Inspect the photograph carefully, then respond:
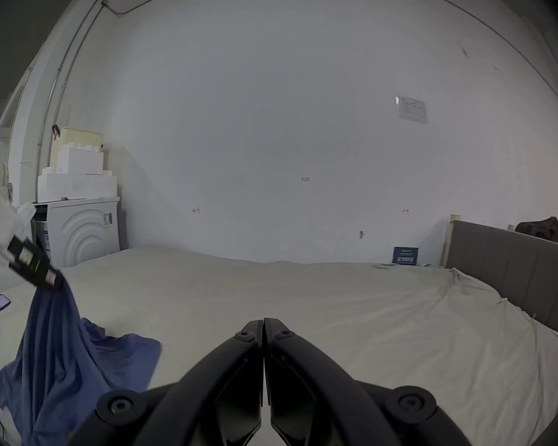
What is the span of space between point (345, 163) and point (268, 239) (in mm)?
605

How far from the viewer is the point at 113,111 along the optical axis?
1164 mm

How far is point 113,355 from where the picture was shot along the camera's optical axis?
0.930ft

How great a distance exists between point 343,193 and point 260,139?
54.9cm

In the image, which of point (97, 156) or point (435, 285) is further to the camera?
point (97, 156)

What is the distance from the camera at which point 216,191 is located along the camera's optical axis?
115.6cm

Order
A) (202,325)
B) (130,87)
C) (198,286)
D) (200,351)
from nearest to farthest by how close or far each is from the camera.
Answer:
(200,351), (202,325), (198,286), (130,87)

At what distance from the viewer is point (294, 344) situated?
75 mm

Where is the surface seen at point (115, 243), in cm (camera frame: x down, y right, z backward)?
(12.8, -112.2, -110.2)

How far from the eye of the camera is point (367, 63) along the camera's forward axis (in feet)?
3.188

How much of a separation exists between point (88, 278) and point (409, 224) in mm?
1654

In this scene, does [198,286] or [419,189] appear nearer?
[198,286]

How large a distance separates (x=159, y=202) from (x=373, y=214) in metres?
1.334

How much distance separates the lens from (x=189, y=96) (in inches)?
43.22

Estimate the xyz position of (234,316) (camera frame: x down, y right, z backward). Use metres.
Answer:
(0.268, -0.126, -0.538)

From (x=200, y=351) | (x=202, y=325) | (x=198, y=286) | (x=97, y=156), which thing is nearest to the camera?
(x=200, y=351)

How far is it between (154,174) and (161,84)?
0.695 meters

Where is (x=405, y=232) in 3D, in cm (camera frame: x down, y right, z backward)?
(5.1, 75.3, -107.8)

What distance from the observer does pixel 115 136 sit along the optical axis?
3.893 ft

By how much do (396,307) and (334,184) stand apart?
711 millimetres

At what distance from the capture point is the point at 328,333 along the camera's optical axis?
1.567ft

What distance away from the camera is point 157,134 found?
1149 millimetres

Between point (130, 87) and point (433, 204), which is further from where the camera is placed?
point (130, 87)
